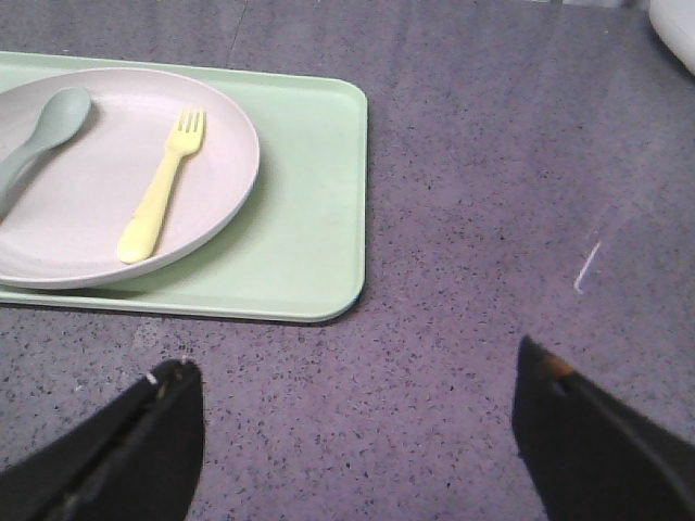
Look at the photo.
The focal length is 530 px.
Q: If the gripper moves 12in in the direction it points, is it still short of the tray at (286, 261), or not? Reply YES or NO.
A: NO
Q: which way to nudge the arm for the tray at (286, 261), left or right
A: left
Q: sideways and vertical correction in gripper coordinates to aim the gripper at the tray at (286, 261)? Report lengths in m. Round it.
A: left: 0.04m, down: 0.06m
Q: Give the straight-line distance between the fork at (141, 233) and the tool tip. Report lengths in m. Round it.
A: 0.28m
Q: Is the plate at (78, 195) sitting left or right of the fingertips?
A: left
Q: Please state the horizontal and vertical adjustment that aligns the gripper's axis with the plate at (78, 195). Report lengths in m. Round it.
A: left: 0.19m, down: 0.03m
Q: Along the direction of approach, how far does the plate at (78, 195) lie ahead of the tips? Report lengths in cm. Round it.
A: 27cm
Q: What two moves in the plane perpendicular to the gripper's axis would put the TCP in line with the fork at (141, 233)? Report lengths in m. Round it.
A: left: 0.14m, down: 0.04m
